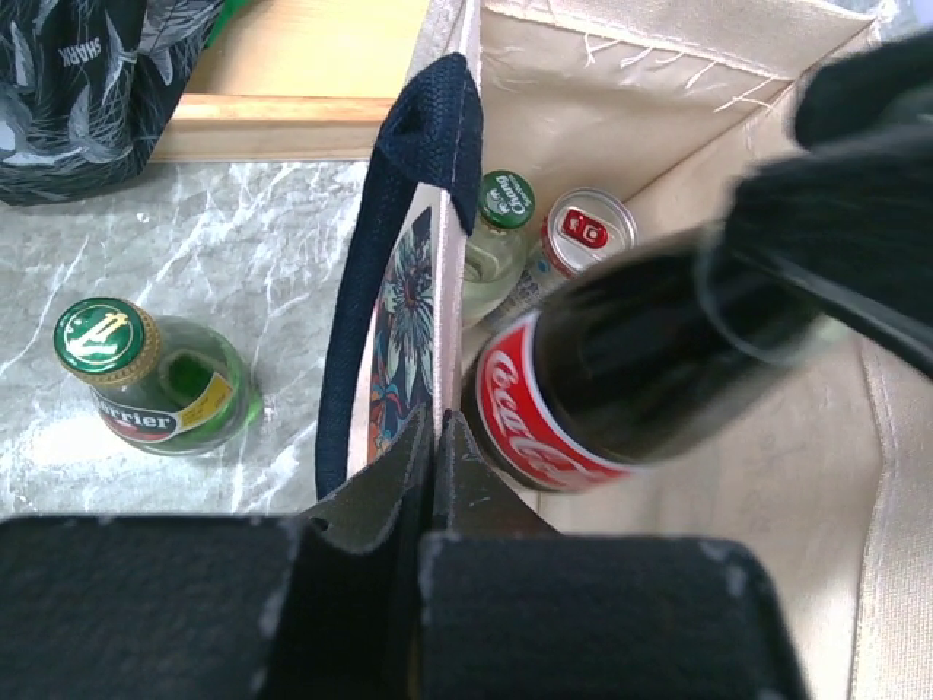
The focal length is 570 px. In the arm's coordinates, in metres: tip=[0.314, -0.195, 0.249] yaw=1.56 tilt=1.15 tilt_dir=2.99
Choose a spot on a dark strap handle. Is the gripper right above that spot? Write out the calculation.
Dark strap handle: at (429, 142)
Spot straight below the gripper: (348, 465)
Offset right in the image ≈ -0.011 m, after correcting for the viewing angle (in raw pixels, the point is right of the landing spot)
Offset up in the image ≈ 0.066 m
Image right, in the arm's axes = (cos(yaw), sin(yaw)) = (cos(1.56), sin(1.56)) = (0.011, 1.000)
Image up, in the arm's axes = (-sin(yaw), cos(yaw)) = (-1.000, 0.011)
Move = offset right × image right + offset up × image up = -0.011 × (0.011, 1.000) + 0.066 × (-1.000, 0.011) = (-0.066, -0.010) m
Target = tip + move = (0.314, -0.195) + (-0.066, -0.010) = (0.248, -0.205) m
Distance to move = √((-0.066)² + (-0.010)²) = 0.067 m
Lined up (within 0.02 m)? 0.067 ≥ 0.02, so no
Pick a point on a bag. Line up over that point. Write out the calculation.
Bag: at (649, 102)
Spot straight below the gripper: (348, 465)
Offset right in the image ≈ 0.089 m
Offset up in the image ≈ 0.135 m
Image right, in the arm's axes = (cos(yaw), sin(yaw)) = (cos(1.56), sin(1.56)) = (0.011, 1.000)
Image up, in the arm's axes = (-sin(yaw), cos(yaw)) = (-1.000, 0.011)
Move = offset right × image right + offset up × image up = 0.089 × (0.011, 1.000) + 0.135 × (-1.000, 0.011) = (-0.134, 0.090) m
Target = tip + move = (0.314, -0.195) + (-0.134, 0.090) = (0.180, -0.105) m
Distance to move = √((-0.134)² + 0.090²) = 0.161 m
Already lined up (within 0.02 m)? 0.161 ≥ 0.02, so no
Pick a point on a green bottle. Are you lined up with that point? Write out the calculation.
Green bottle: at (172, 390)
Spot straight below the gripper: (348, 465)
Offset right in the image ≈ -0.083 m
Offset up in the image ≈ 0.020 m
Image right, in the arm's axes = (cos(yaw), sin(yaw)) = (cos(1.56), sin(1.56)) = (0.011, 1.000)
Image up, in the arm's axes = (-sin(yaw), cos(yaw)) = (-1.000, 0.011)
Move = offset right × image right + offset up × image up = -0.083 × (0.011, 1.000) + 0.020 × (-1.000, 0.011) = (-0.021, -0.083) m
Target = tip + move = (0.314, -0.195) + (-0.021, -0.083) = (0.293, -0.278) m
Distance to move = √((-0.021)² + (-0.083)²) = 0.086 m
Lined up (within 0.02 m)? 0.086 ≥ 0.02, so no
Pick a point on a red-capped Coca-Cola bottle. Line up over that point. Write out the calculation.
Red-capped Coca-Cola bottle: at (652, 349)
Spot straight below the gripper: (348, 465)
Offset right in the image ≈ 0.034 m
Offset up in the image ≈ 0.011 m
Image right, in the arm's axes = (cos(yaw), sin(yaw)) = (cos(1.56), sin(1.56)) = (0.011, 1.000)
Image up, in the arm's axes = (-sin(yaw), cos(yaw)) = (-1.000, 0.011)
Move = offset right × image right + offset up × image up = 0.034 × (0.011, 1.000) + 0.011 × (-1.000, 0.011) = (-0.011, 0.034) m
Target = tip + move = (0.314, -0.195) + (-0.011, 0.034) = (0.303, -0.161) m
Distance to move = √((-0.011)² + 0.034²) = 0.036 m
Already lined up (within 0.02 m)? 0.036 ≥ 0.02, so no
